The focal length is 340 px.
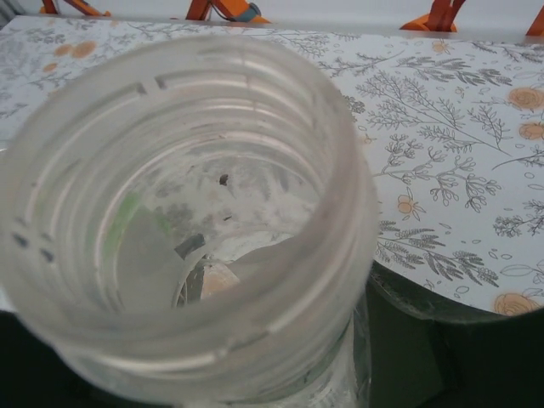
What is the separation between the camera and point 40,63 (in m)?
0.507

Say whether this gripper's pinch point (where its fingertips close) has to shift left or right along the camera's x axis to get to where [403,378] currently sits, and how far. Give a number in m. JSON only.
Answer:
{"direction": "right", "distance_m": 0.025}

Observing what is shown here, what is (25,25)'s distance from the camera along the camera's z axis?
58.2cm

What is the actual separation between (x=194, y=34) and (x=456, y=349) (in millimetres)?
511

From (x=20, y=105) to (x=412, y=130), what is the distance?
51.0cm

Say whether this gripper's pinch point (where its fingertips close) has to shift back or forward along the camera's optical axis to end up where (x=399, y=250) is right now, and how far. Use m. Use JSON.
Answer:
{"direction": "forward", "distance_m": 0.111}

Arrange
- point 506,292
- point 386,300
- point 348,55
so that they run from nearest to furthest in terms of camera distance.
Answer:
point 386,300
point 506,292
point 348,55

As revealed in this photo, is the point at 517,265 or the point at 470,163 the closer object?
the point at 517,265

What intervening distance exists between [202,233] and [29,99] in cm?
43.2

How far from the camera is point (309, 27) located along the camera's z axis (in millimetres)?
432

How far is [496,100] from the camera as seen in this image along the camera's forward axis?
31.2 centimetres

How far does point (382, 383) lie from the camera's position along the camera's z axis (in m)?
0.067

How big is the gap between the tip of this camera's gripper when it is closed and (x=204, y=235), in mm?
65

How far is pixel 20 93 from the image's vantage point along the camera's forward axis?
18.74 inches

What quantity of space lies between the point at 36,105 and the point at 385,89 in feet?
1.495

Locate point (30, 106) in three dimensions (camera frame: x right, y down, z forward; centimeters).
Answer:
(-33.5, -13.2, 45.6)

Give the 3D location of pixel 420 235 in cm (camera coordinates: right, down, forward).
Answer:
(11.6, 2.6, 26.3)

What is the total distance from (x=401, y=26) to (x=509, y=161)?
0.749 ft

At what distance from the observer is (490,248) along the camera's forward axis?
0.248m

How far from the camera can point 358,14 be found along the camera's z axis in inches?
16.66

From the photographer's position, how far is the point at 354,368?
0.082 metres

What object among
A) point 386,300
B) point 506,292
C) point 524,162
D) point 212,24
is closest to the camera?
point 386,300

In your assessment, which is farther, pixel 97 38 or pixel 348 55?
pixel 97 38

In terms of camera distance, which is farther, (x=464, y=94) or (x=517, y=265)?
(x=464, y=94)

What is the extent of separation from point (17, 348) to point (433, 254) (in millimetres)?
266

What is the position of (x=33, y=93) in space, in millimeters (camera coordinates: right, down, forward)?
(-341, -154, 470)

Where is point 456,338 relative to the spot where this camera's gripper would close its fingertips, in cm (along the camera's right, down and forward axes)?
(2.5, -0.2, -10.7)
